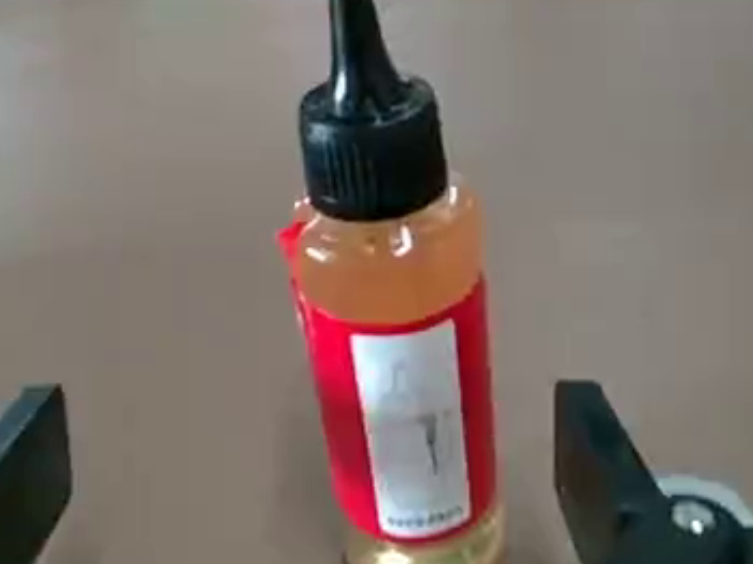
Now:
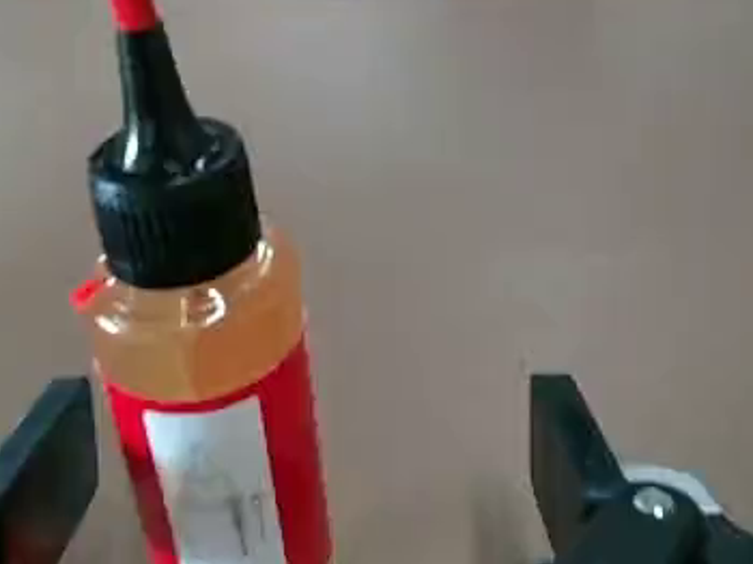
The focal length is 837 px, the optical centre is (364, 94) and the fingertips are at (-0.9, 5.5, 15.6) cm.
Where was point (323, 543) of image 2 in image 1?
[492, 469]
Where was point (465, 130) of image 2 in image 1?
[552, 109]
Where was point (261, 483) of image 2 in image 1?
[453, 402]
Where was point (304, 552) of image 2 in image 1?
[480, 473]
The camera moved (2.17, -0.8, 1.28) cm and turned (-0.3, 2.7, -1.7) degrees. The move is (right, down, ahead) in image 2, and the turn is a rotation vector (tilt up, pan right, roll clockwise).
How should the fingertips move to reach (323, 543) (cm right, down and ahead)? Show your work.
Same point in image 1: (492, 469)
Lens distortion: small
Without the rotation = (492, 469) rotated by (0.3, -2.7, 1.7) degrees = (441, 465)
Disparity in x = 441 - 323 = 118 px
Pixels from centre = 441 - 364 = 77 px
Depth = (focal length * move right - pixels from centre * move ahead) / disparity = (837 * 2.17 - 77 * 1.28) / 118 = (1816.29 - 98.56) / 118 = 1717.73 / 118 = 14.6 cm
Right of the camera = (x - centre x) * depth / focal length = (323 - 364) * 14.6 / 837 = -0.7 cm
Down from the camera = (y - centre y) * depth / focal length = (543 - 94) * 14.6 / 837 = 7.8 cm
Offset = (right, down, depth) - fingertips = (-0.7, 7.8, 14.6) - (-0.9, 5.5, 15.6) = (0.2, 2.3, -1.0) cm
Between the fingers? no
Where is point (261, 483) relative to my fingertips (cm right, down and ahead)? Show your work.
Same point in image 1: (453, 402)
Lens distortion: small
Without the rotation = (453, 402) rotated by (0.3, -2.7, 1.7) degrees = (404, 398)
Disparity in x = 404 - 261 = 143 px
Pixels from centre = 404 - 364 = 40 px
Depth = (focal length * move right - pixels from centre * move ahead) / disparity = (837 * 2.17 - 40 * 1.28) / 143 = (1816.29 - 51.2) / 143 = 1765.09 / 143 = 12.3 cm
Right of the camera = (x - centre x) * depth / focal length = (261 - 364) * 12.3 / 837 = -1.5 cm
Down from the camera = (y - centre y) * depth / focal length = (483 - 94) * 12.3 / 837 = 5.7 cm
Offset = (right, down, depth) - fingertips = (-1.5, 5.7, 12.3) - (-0.9, 5.5, 15.6) = (-0.6, 0.2, -3.3) cm
Between the fingers? maybe
